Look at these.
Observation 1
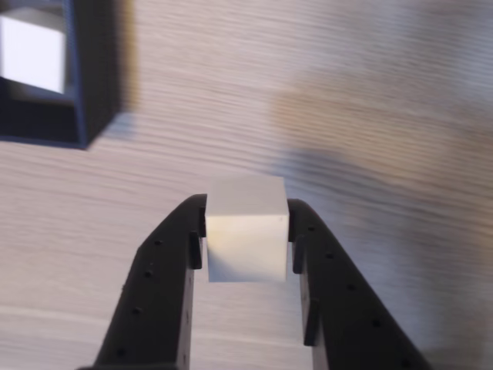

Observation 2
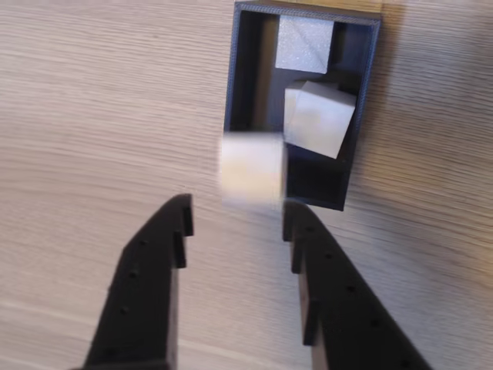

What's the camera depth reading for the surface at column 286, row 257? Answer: The depth at the surface at column 286, row 257 is 7.0 inches.
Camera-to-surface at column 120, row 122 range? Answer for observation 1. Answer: The estimated depth of the surface at column 120, row 122 from the camera is 7.3 inches.
